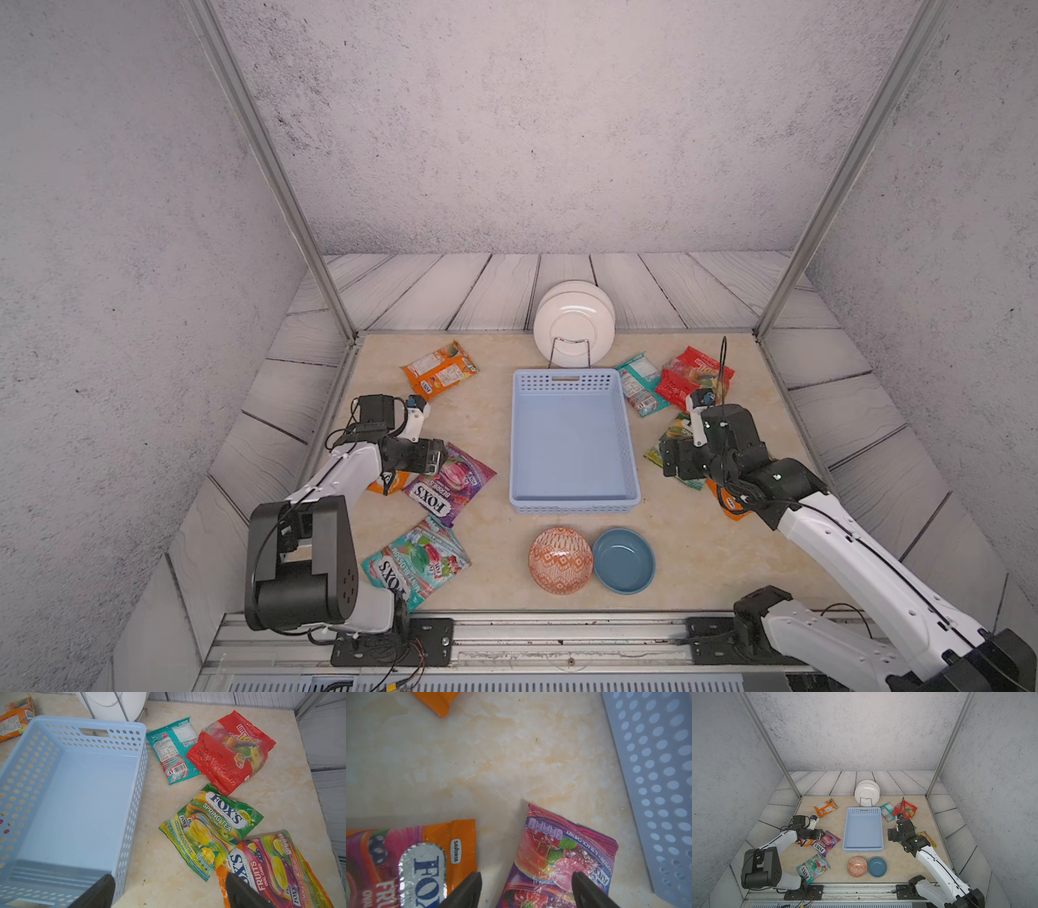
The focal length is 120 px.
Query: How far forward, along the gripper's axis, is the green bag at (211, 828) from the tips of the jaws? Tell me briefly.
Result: Around 14.0 centimetres to go.
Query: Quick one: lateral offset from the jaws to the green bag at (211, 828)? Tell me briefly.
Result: About 8.2 centimetres right, I think.
